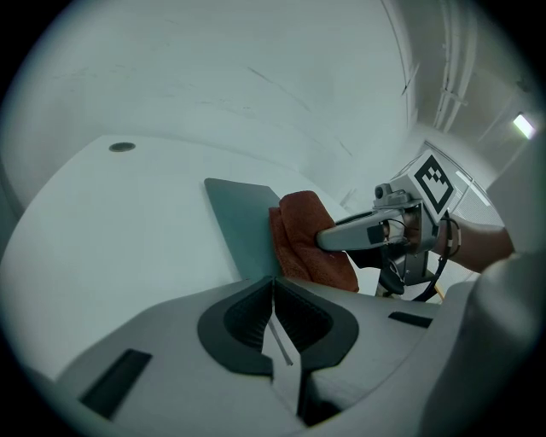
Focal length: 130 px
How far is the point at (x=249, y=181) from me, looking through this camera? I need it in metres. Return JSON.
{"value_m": 0.344}
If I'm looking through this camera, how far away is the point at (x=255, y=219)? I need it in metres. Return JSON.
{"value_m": 0.220}
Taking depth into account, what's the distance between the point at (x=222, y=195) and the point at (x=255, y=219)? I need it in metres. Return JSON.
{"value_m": 0.077}
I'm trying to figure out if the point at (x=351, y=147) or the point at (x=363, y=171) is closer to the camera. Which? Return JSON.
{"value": "point at (x=351, y=147)"}
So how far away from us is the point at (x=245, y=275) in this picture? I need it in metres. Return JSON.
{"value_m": 0.141}
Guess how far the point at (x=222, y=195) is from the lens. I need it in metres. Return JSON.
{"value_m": 0.226}
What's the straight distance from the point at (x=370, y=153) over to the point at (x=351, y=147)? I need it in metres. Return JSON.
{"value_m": 0.525}
